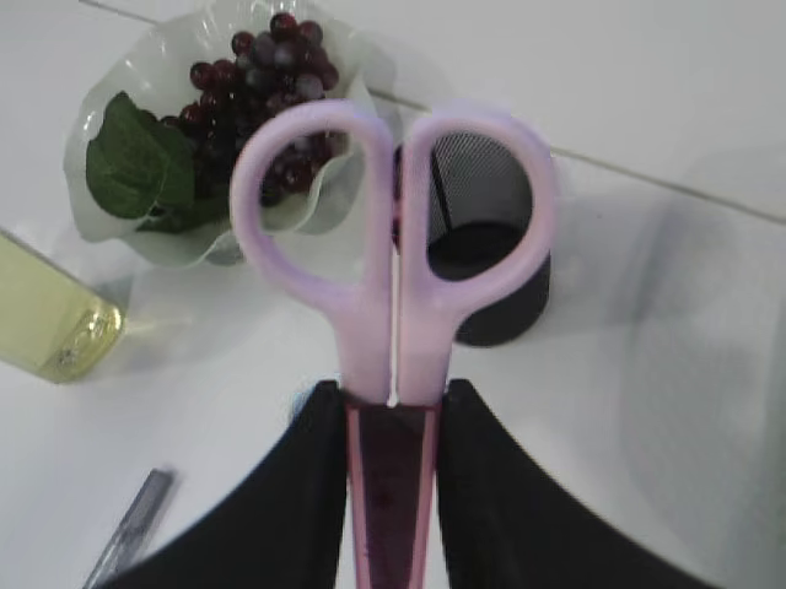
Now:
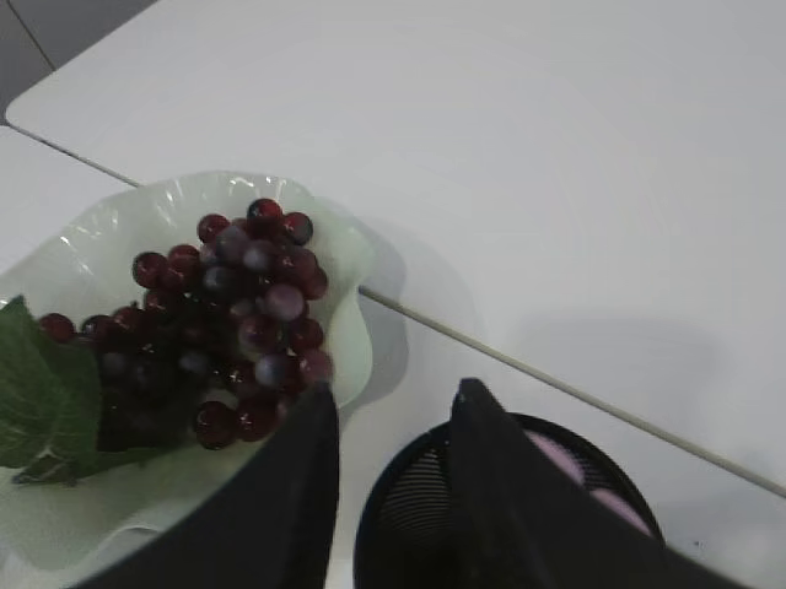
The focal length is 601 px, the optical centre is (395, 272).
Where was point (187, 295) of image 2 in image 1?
[232, 95]
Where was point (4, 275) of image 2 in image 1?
[88, 93]
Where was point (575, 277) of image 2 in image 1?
[528, 61]
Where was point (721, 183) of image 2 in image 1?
out of view
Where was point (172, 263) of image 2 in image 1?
[220, 68]
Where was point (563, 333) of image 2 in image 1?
[518, 102]
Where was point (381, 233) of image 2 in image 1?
[375, 44]
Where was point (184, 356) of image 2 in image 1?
[238, 139]
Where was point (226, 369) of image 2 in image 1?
hidden
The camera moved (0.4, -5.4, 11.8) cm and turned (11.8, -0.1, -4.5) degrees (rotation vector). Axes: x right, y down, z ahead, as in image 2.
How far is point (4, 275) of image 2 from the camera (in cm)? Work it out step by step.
Match in image 1: (88, 93)
Lens distortion: small
With the camera's turn undone = (88, 93) rotated by (-11.8, 0.1, 4.5) degrees = (112, 200)
Parallax in x = 112 − 4 = 108 px
Pixels from centre = 112 − 395 = -283 px
Depth = (focal length × move right − pixels from centre × move ahead) / parallax = (601 × 0.4 − (-283) × 11.8) / 108 = (240.4 − (-3339.4)) / 108 = 3579.8 / 108 = 33.1 cm
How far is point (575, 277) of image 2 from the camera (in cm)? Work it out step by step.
Match in image 1: (528, 61)
Lens distortion: small
With the camera's turn undone = (528, 61) rotated by (-11.8, 0.1, 4.5) degrees = (534, 203)
Parallax in y = 203 − 277 = -74 px
Pixels from centre = 203 − 272 = -69 px
Depth = (focal length × move down − pixels from centre × move ahead) / parallax = (601 × (-5.4) − (-69) × 11.8) / (-74) = (-3245.4 − (-814.2)) / (-74) = -2431.2 / (-74) = 32.9 cm
